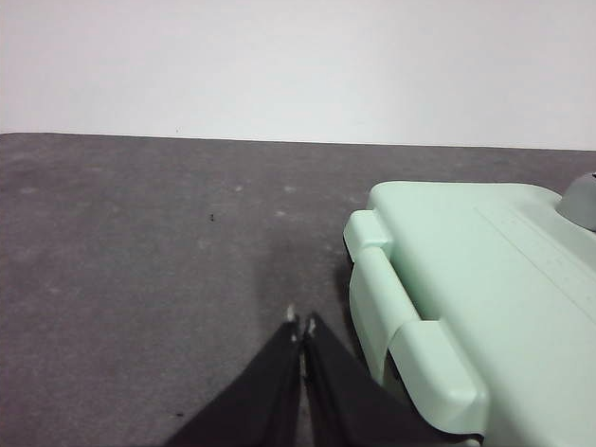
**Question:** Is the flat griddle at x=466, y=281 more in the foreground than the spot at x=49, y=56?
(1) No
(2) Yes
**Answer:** 2

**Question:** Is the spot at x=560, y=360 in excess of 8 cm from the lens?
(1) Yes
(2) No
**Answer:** 1

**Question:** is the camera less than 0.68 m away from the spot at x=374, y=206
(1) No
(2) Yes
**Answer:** 2

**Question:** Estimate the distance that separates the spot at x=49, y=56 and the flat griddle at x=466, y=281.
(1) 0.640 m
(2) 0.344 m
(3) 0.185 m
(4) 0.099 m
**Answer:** 1

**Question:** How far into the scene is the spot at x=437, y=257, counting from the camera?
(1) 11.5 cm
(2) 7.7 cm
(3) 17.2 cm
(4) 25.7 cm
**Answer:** 4

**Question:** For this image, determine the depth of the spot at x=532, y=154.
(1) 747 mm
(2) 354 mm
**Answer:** 1

